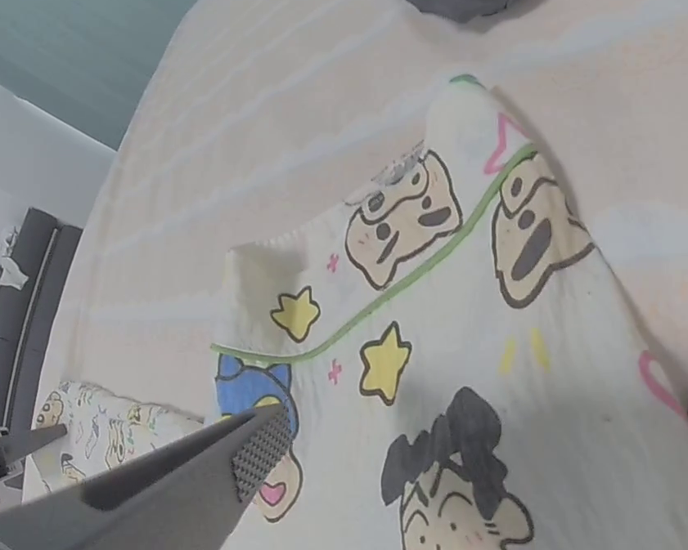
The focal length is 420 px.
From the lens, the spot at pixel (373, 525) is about 113 mm away.
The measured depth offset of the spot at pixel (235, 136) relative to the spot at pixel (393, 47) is 121 mm.
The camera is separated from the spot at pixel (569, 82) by 110 mm.
